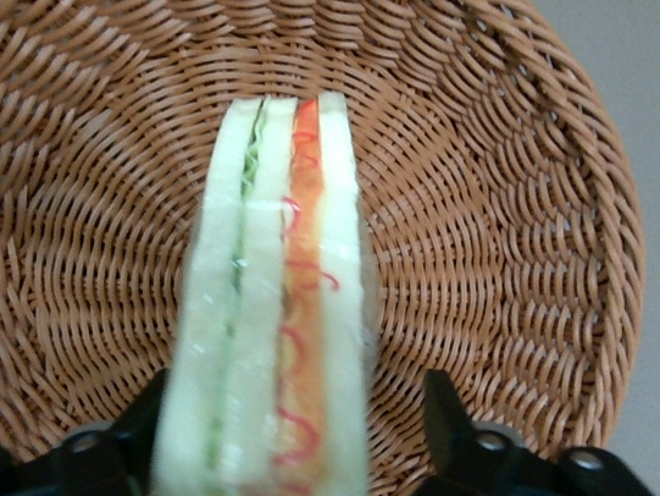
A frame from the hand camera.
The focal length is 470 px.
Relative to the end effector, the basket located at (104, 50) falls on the left.
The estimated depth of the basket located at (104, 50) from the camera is 7 inches.
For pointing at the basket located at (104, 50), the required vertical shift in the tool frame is up.
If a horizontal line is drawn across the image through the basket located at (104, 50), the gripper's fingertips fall below it.
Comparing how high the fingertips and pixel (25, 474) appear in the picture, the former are higher.
